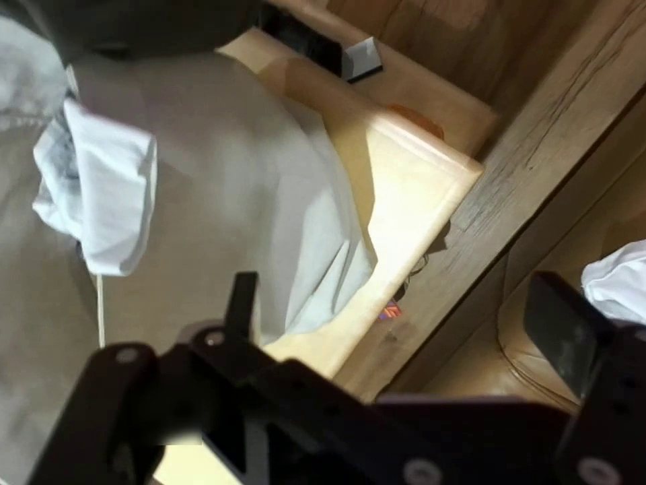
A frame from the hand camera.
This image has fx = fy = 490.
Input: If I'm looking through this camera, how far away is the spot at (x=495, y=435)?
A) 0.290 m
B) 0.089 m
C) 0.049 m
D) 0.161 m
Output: B
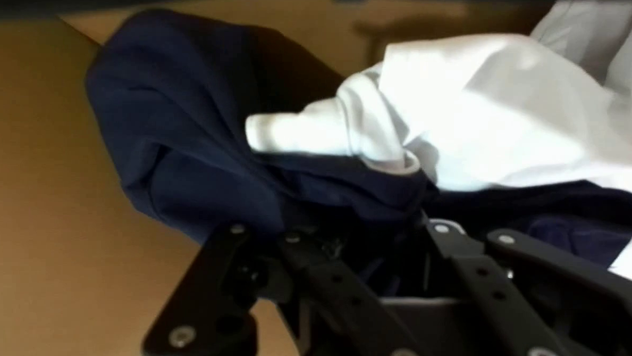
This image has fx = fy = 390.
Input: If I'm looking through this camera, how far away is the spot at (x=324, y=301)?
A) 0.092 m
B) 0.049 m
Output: A
